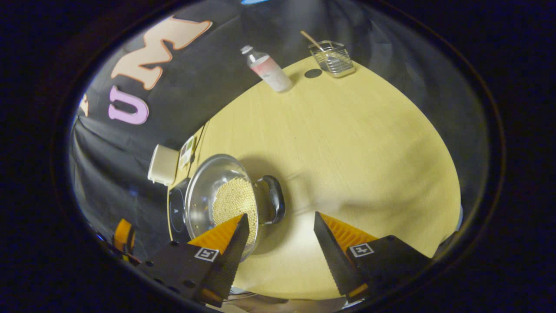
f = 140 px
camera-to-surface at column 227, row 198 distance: 31 cm.
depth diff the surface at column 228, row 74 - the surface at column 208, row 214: 7 cm.
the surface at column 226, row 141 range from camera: 43 cm.
